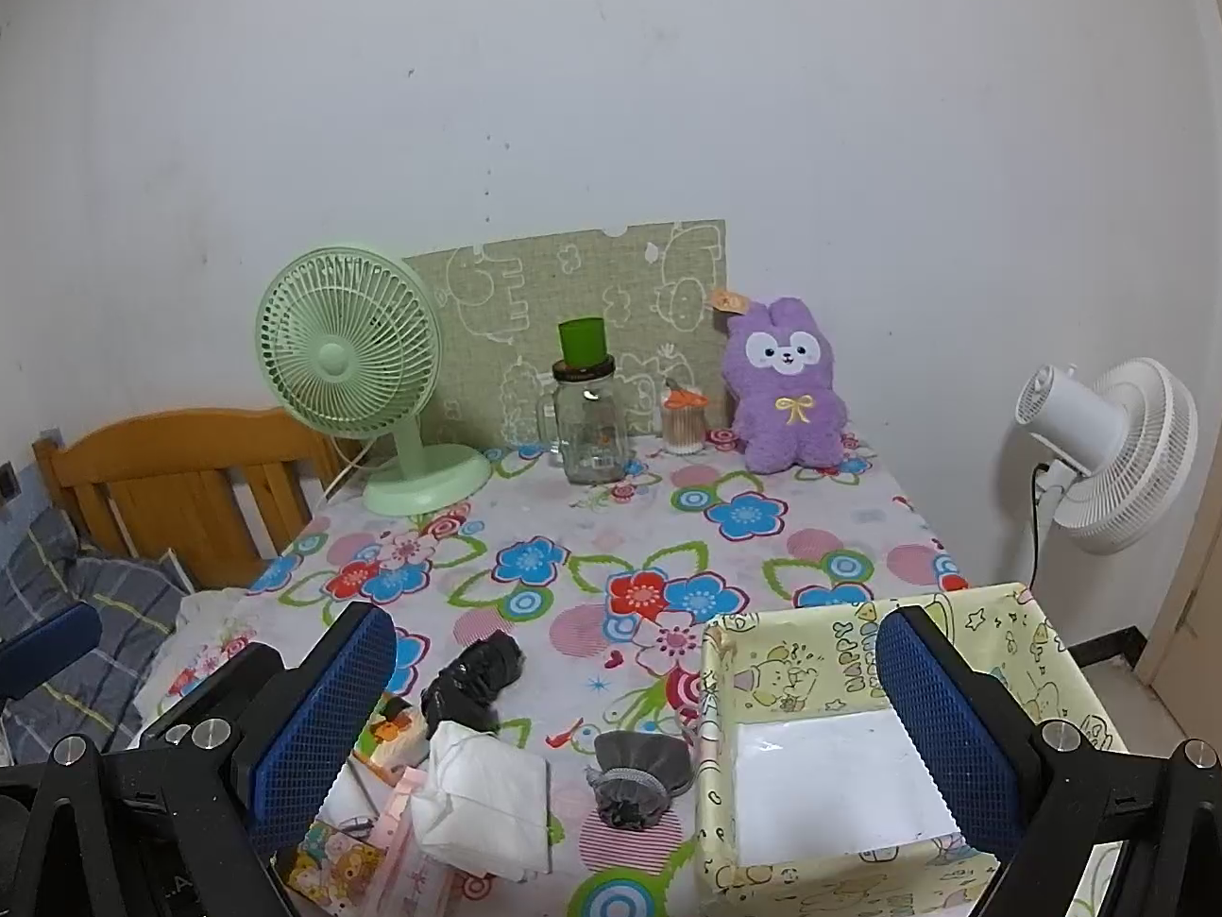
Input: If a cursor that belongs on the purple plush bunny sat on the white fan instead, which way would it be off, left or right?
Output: right
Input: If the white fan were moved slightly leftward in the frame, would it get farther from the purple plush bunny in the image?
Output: no
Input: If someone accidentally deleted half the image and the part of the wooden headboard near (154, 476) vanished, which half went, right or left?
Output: left
